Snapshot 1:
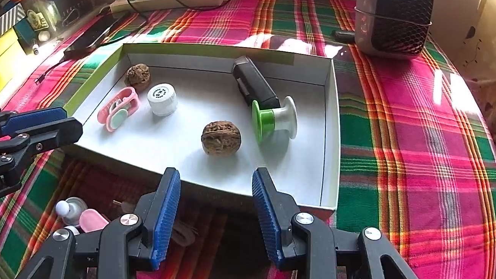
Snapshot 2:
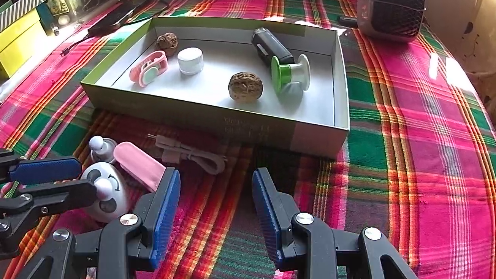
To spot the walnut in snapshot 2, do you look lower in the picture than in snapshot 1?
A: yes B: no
B
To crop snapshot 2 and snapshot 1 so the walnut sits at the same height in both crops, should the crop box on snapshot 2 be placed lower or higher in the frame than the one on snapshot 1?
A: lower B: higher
B
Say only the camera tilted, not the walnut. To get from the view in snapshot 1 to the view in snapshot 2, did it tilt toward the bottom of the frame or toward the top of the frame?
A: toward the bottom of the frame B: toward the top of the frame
A
